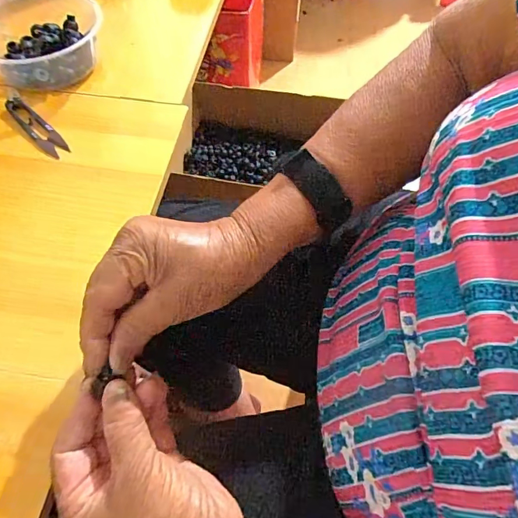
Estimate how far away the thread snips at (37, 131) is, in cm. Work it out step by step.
Opposite edges: (10, 96), (67, 152)
Actual size ~ 8.3 cm
Apparent size = sqrt((67 - 10)**2 + (152 - 96)**2) = 80 px
Focal length ~ 430 px
Distance = focal length * actual size / apparent size = 430 * 8.3 / 80 = 44.6 cm
